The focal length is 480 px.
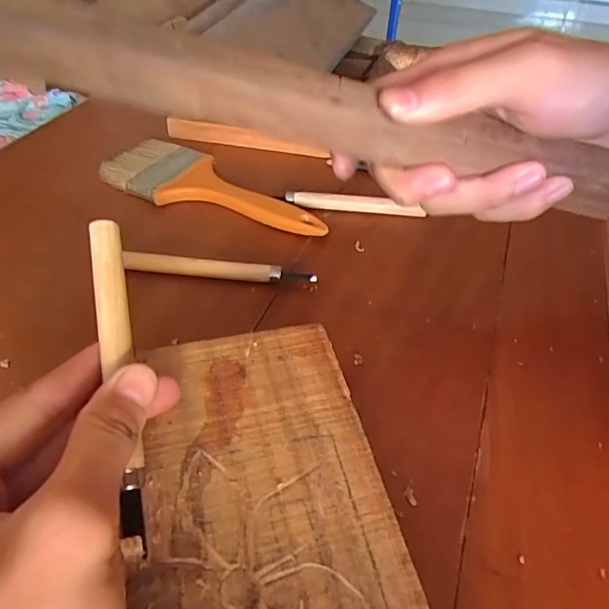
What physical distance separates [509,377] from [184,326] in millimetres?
200

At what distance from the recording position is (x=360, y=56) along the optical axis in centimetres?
143.8

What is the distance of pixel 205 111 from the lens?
210 mm

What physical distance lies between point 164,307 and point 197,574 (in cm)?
18.9

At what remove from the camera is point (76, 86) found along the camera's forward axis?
0.207m

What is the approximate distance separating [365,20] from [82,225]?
163.5 centimetres

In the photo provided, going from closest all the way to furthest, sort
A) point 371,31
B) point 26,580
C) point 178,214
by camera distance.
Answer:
1. point 26,580
2. point 178,214
3. point 371,31

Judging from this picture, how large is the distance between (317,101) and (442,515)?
189 millimetres

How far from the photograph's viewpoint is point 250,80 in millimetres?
200

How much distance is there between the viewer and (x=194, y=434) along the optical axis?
19.1 centimetres

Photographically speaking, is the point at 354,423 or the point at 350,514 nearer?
the point at 350,514

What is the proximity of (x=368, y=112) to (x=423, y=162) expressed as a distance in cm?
3.7

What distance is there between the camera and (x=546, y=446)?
239 millimetres

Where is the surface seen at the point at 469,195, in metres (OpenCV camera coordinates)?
(0.079, -0.052, 0.227)

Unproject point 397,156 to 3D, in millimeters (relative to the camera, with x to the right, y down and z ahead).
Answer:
(43, -69, 223)

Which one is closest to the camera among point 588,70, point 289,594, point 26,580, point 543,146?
point 26,580

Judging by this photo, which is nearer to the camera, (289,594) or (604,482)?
(289,594)

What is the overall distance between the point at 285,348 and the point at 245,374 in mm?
23

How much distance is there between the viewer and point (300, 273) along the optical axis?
309 millimetres

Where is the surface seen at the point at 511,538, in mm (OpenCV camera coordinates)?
(89, 101, 206)

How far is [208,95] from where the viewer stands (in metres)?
0.202

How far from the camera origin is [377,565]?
0.159m

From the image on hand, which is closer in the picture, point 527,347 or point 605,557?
point 605,557
